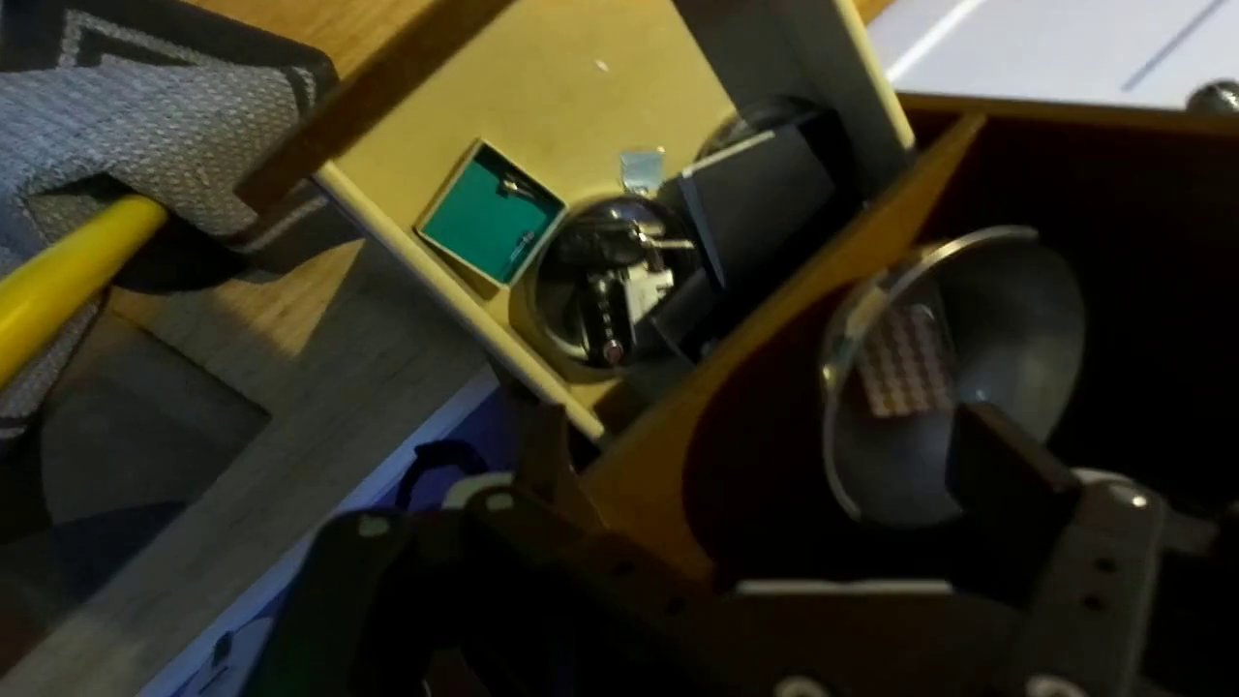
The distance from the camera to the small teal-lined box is 45.9 cm.
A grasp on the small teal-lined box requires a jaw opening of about 7.2 cm.
